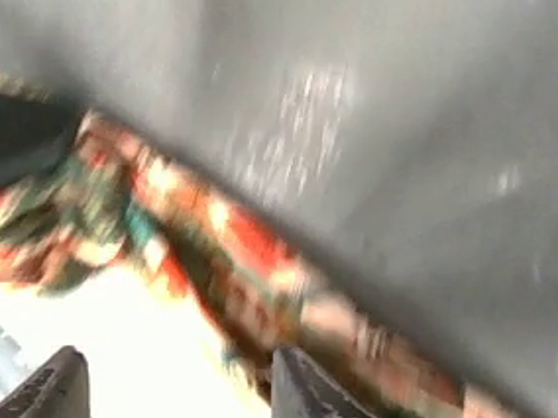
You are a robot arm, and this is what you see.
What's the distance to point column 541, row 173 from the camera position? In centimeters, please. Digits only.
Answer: 9.6
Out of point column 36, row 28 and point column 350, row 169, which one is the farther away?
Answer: point column 36, row 28
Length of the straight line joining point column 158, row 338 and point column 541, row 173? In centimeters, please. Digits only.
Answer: 14.6
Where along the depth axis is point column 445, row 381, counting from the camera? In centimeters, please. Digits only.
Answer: 13.3
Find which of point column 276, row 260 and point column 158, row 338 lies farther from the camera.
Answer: point column 158, row 338
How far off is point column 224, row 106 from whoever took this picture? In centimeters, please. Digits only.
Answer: 13.2
